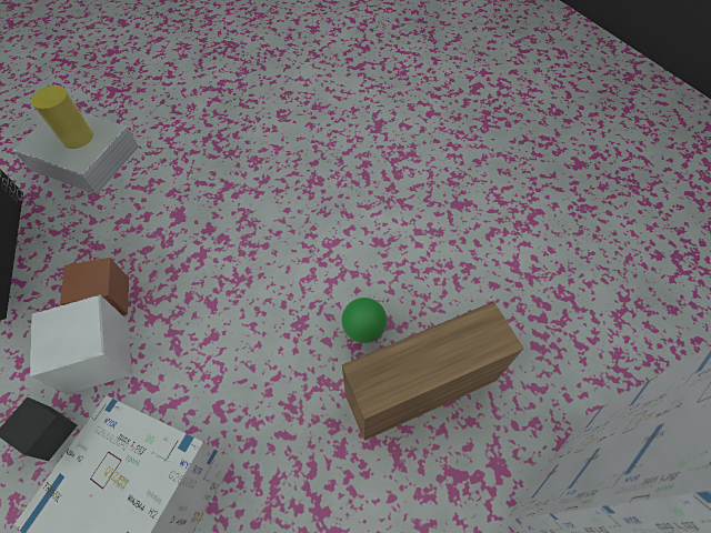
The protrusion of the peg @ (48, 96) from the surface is 1.7 inches.
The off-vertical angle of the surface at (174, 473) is 57°.
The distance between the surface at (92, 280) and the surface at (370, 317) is 7.5 inches.
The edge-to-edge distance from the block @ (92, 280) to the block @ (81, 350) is 0.2 inches.
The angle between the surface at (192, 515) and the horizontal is 90°.
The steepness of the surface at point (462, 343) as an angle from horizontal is 0°.
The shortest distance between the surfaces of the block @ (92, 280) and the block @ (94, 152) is 3.5 inches.
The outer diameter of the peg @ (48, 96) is 1.0 inches.
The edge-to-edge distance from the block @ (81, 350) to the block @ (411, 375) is 5.7 inches.
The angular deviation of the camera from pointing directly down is 30°.
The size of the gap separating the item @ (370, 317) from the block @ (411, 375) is 0.9 inches.
